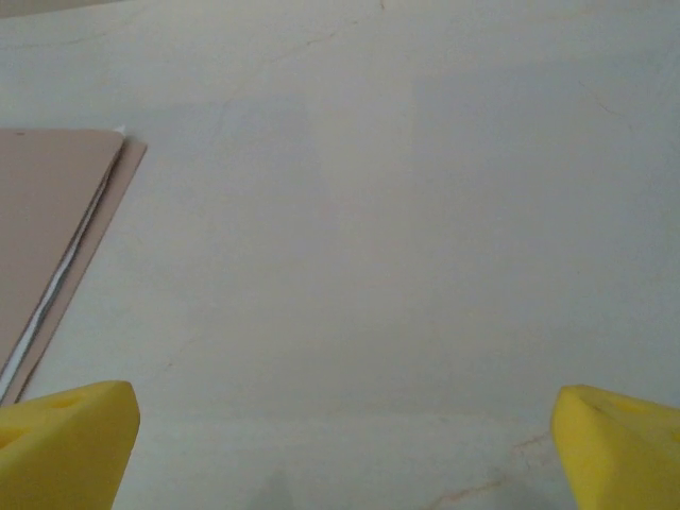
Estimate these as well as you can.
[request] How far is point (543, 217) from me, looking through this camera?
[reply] From the lens, point (543, 217) is about 17.7 centimeters away.
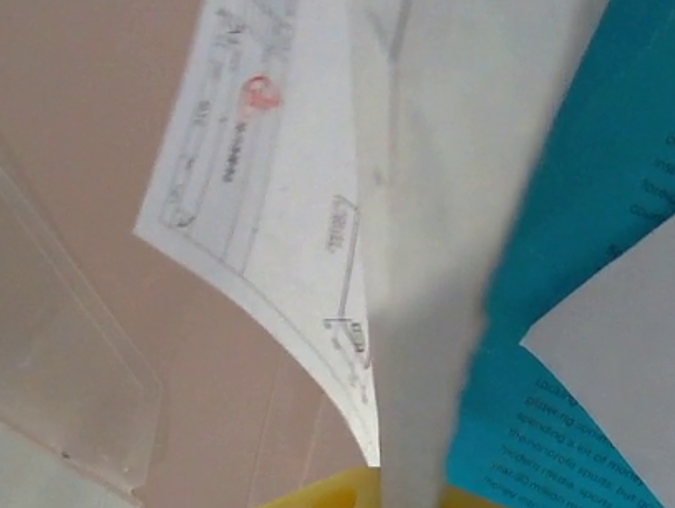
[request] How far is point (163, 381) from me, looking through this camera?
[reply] From the lens, point (163, 381) is about 25.5 centimeters away.
